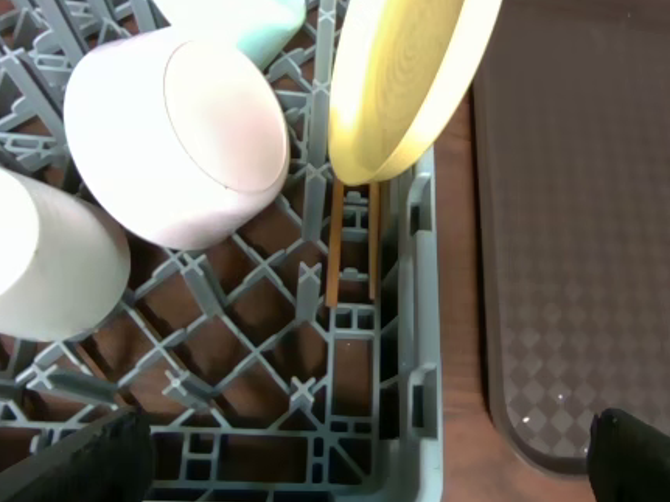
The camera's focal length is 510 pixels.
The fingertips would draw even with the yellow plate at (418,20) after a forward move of 25 cm.
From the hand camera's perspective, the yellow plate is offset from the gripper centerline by 7 cm up.
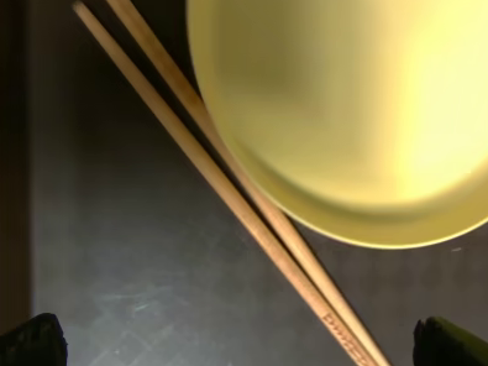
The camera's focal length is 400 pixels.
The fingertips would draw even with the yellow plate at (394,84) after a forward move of 12 cm.
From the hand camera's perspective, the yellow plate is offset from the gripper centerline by 4 cm up.
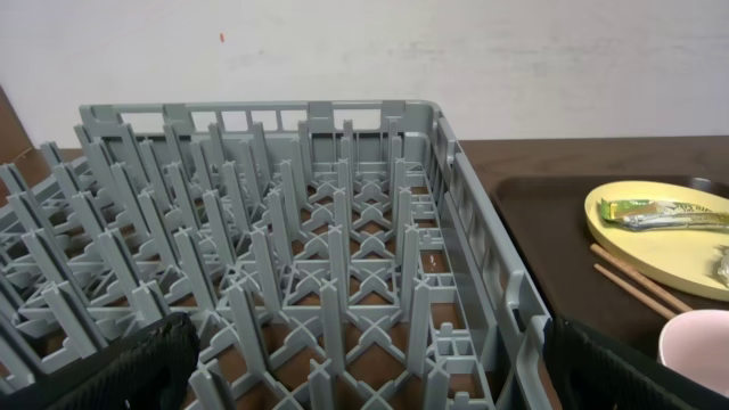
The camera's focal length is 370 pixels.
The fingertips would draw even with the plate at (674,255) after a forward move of 23 cm.
